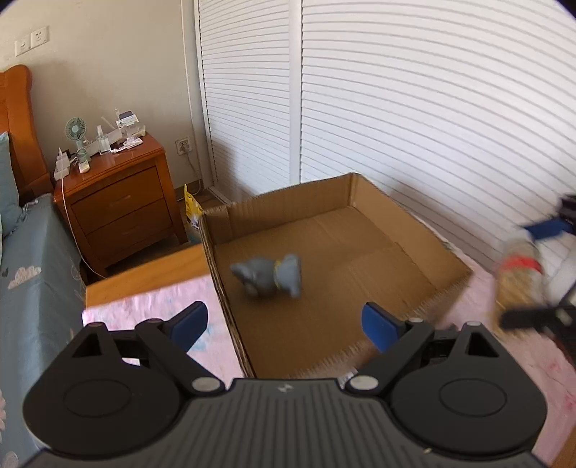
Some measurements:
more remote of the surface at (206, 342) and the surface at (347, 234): the surface at (347, 234)
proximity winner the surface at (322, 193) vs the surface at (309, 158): the surface at (322, 193)
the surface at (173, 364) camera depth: 6.7 centimeters
